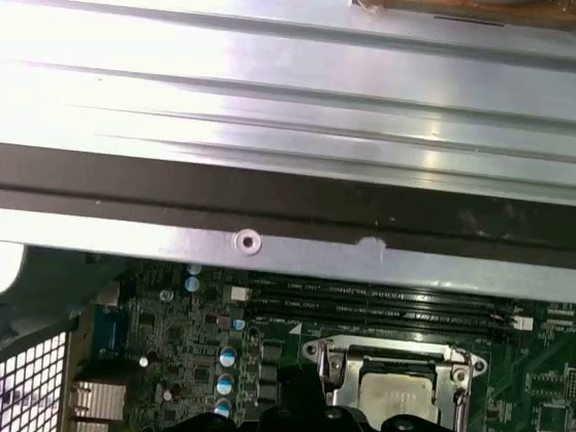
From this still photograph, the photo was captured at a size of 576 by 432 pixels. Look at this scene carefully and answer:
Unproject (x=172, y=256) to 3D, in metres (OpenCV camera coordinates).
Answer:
(-0.021, 0.007, 0.075)

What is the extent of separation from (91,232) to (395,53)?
0.23 m

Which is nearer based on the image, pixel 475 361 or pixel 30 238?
pixel 30 238

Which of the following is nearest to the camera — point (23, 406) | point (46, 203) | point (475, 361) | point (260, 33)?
point (46, 203)

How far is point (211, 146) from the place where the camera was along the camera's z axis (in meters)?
0.25

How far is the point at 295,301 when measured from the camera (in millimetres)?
223

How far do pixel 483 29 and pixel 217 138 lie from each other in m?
0.18

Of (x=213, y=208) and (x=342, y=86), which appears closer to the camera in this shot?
(x=213, y=208)

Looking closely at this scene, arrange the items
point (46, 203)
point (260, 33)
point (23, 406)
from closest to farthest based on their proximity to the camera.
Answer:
point (46, 203)
point (23, 406)
point (260, 33)

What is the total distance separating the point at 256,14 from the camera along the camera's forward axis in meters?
0.25

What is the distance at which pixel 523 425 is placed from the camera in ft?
0.75

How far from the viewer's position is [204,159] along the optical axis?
0.25 m

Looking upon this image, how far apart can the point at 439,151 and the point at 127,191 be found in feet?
0.74

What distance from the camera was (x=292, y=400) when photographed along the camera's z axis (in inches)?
4.79

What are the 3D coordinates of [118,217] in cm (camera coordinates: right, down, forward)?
(-3.1, 0.0, 7.5)

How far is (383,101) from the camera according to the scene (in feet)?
0.84

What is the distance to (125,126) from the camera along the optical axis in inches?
9.71

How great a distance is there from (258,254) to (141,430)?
19.1 centimetres

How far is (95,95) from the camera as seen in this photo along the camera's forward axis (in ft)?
0.81

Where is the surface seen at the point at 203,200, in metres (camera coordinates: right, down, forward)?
(-0.015, -0.003, 0.075)

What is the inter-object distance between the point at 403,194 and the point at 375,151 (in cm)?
18.6

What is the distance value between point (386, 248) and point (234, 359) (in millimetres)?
159

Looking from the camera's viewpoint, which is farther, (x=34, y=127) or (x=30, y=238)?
(x=34, y=127)
